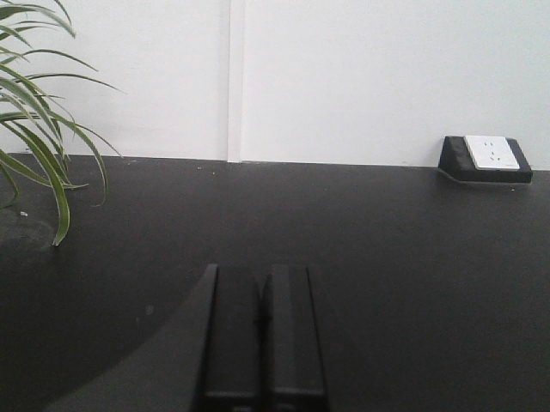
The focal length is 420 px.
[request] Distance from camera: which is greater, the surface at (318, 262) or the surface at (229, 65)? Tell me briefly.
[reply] My answer is the surface at (229, 65).
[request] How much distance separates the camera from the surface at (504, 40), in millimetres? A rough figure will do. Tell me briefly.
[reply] Roughly 813 mm from the viewpoint.
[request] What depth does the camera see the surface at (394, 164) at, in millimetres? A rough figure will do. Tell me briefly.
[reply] 886 mm, roughly.
